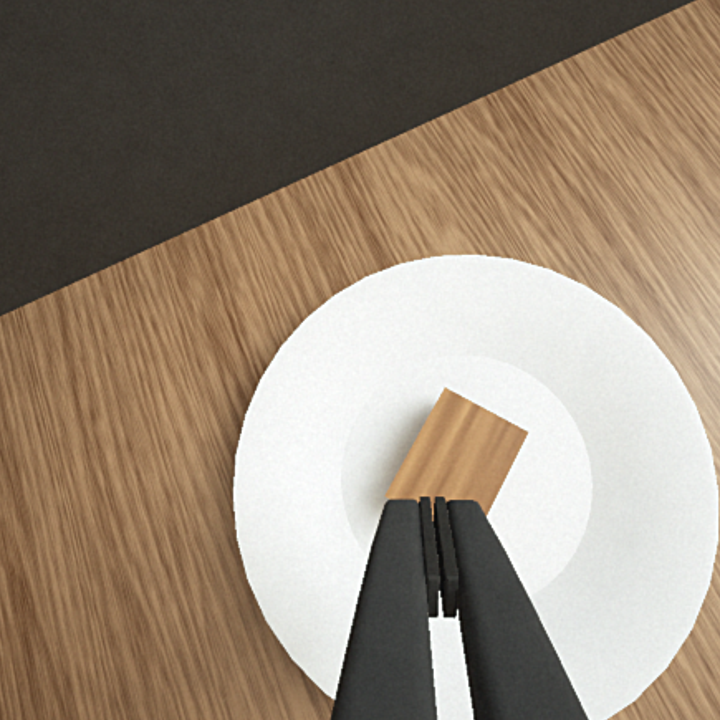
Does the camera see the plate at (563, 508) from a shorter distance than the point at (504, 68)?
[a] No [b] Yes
[b]
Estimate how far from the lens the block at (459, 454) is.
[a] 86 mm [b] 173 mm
[b]
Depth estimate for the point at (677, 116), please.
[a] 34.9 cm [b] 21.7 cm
[b]
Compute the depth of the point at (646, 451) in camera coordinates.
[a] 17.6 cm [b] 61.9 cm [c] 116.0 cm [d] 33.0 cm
[a]
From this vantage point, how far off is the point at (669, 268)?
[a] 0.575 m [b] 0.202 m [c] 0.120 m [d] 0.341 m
[b]
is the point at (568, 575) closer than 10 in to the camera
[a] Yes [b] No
[a]
